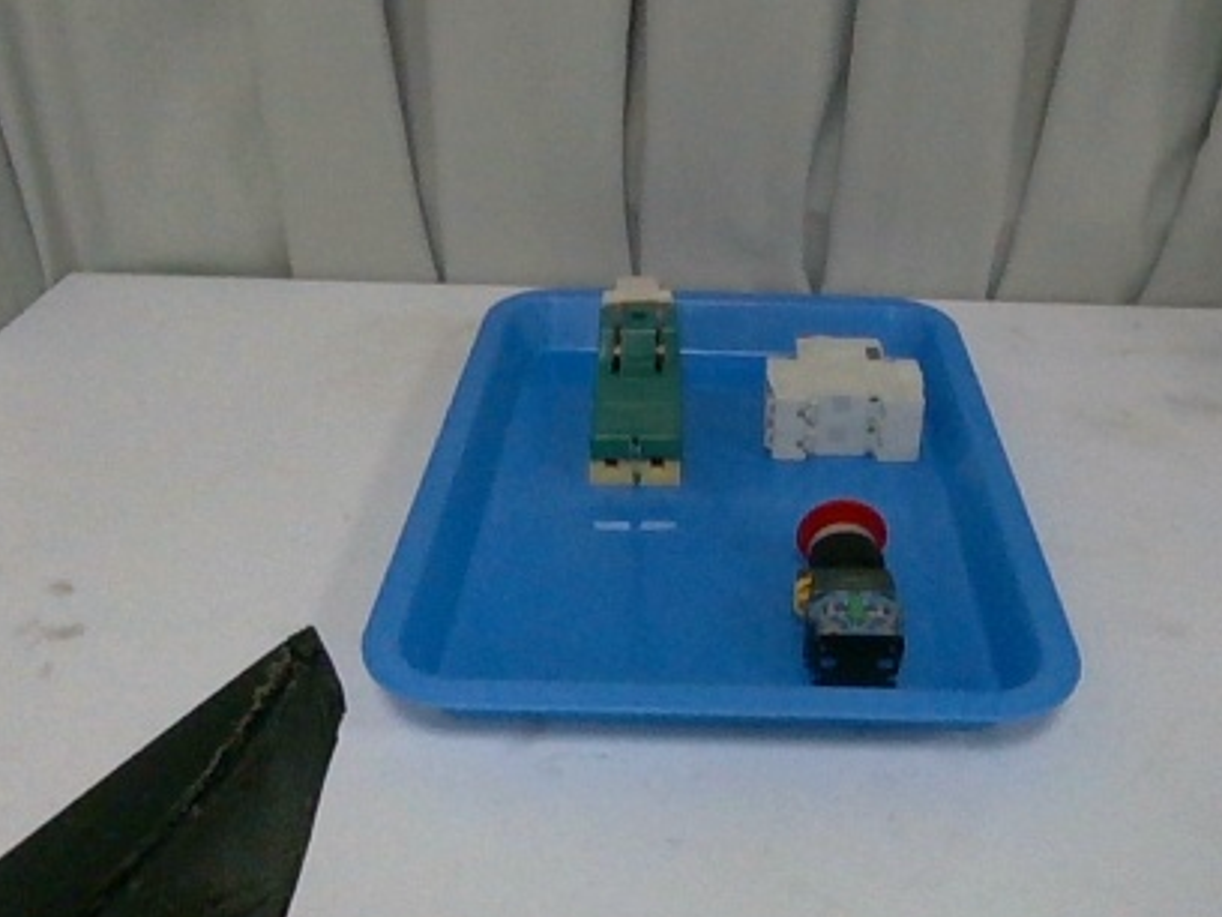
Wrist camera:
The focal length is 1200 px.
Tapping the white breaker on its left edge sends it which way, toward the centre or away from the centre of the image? Away from the centre.
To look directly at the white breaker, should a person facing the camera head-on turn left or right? Left.
